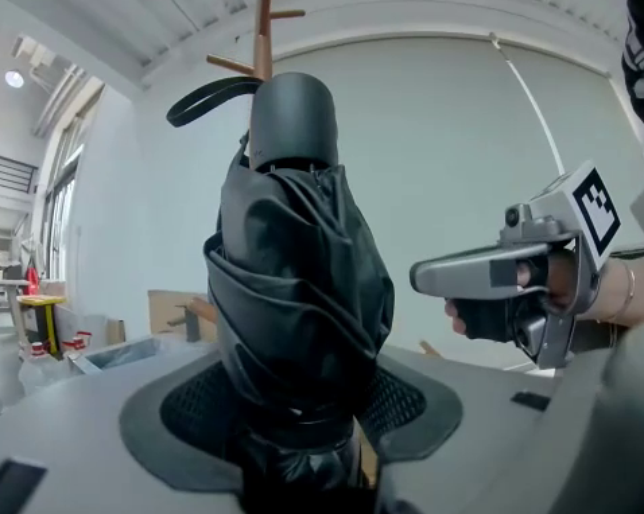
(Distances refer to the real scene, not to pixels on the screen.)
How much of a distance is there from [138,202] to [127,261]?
16.57 inches

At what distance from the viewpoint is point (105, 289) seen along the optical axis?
107.2cm

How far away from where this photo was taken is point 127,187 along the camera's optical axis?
1.057 m

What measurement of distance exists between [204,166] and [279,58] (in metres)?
1.121

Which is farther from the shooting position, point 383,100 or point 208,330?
point 383,100

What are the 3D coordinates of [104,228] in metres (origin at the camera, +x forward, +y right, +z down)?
(1.100, -1.748, -0.213)

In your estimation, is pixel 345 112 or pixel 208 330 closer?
pixel 208 330

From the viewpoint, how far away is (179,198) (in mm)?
960

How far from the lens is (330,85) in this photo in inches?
43.67

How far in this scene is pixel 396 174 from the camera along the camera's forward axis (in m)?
1.048

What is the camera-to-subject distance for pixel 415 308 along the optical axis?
0.920 m

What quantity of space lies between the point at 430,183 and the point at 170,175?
1.514m

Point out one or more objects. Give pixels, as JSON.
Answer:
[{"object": "umbrella", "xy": [294, 280]}]

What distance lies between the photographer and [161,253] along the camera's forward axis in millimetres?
968

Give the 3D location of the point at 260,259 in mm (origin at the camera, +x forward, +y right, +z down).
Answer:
(74, -23, 1)

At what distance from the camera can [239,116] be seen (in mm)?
917

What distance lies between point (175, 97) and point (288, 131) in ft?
5.877
